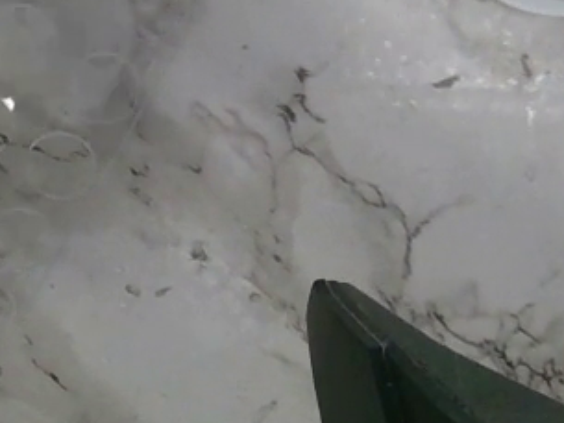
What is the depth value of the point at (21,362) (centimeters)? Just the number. 21.3
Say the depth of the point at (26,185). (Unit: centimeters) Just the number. 19.4
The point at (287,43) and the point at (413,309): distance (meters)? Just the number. 0.083
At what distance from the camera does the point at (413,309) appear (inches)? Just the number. 8.9
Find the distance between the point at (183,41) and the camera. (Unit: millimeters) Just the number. 187
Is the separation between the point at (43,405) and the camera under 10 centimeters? nope
